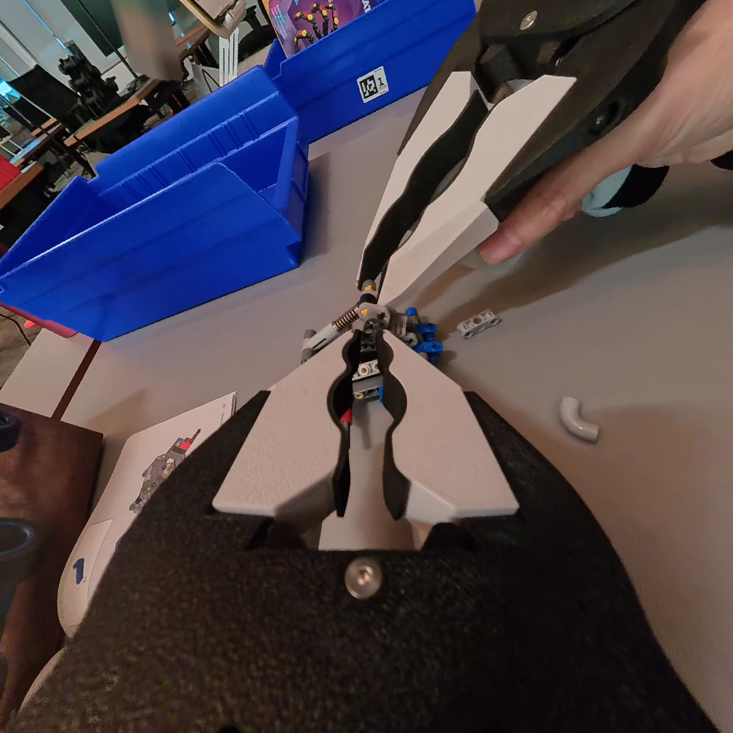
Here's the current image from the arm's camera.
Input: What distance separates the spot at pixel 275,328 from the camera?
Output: The spot at pixel 275,328 lies at roughly 0.256 meters from the camera.
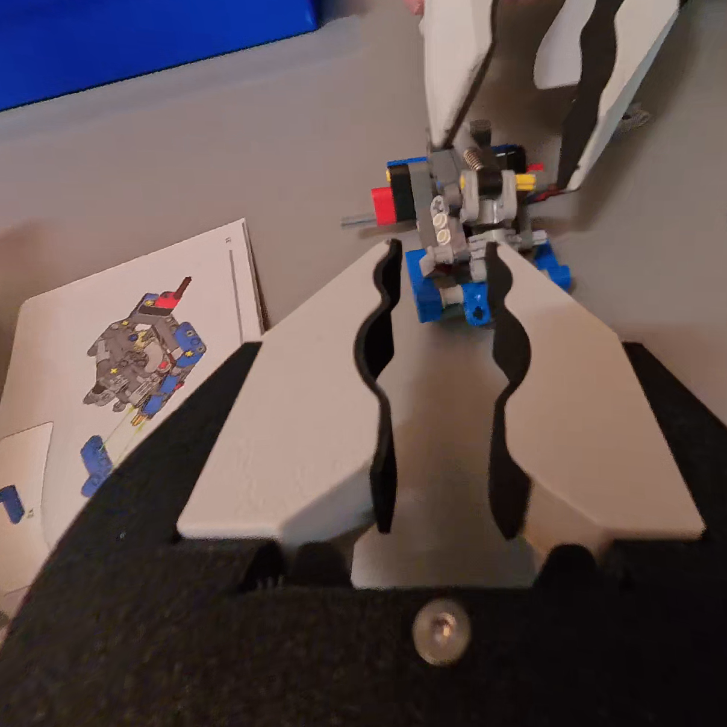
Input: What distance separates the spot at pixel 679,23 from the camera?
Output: The spot at pixel 679,23 lies at roughly 0.200 meters from the camera.
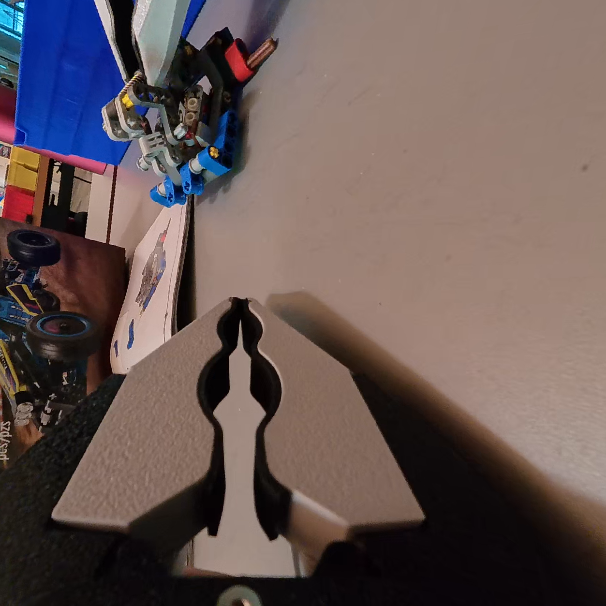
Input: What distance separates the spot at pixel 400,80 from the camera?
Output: The spot at pixel 400,80 lies at roughly 0.126 meters from the camera.
